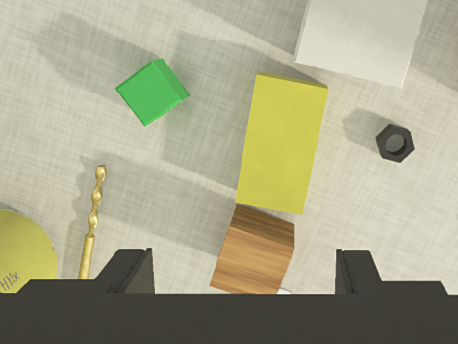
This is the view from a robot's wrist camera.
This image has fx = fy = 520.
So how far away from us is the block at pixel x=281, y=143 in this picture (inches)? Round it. 11 inches
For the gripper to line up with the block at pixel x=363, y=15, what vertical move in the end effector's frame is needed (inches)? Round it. 3 inches up
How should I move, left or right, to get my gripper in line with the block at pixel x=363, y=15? right
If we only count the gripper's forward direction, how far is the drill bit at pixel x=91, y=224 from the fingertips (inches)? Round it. 7 inches
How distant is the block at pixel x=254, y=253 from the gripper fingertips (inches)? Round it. 6 inches
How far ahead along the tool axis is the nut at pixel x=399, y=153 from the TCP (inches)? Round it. 7 inches
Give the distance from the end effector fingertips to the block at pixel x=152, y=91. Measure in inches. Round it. 7 inches
